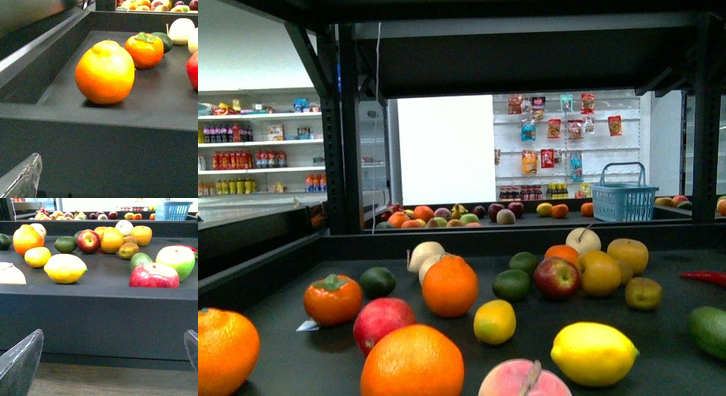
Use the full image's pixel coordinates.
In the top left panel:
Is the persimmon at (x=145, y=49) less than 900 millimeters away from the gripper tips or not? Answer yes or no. yes
